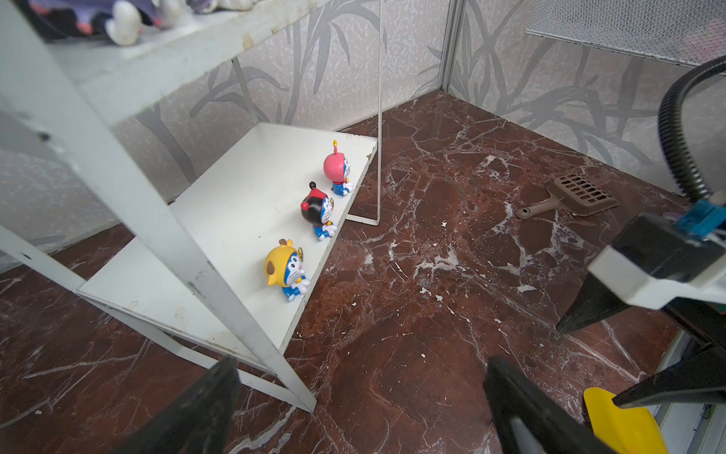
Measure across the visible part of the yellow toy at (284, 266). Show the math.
True size ≈ 4.6 cm
Opposite edges: (279, 241), (292, 300)
Apparent size = √((292 − 279)² + (300 − 241)²) = 60 px
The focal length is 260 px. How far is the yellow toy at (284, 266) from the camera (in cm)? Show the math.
Depth = focal length × true size ÷ apparent size = 260 × 4.6 ÷ 60 = 19.9 cm
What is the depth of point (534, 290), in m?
0.38
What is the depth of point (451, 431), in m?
0.28
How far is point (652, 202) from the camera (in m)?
0.48
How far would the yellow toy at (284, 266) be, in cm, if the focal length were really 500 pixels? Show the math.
Depth = focal length × true size ÷ apparent size = 500 × 4.6 ÷ 60 = 38.3 cm
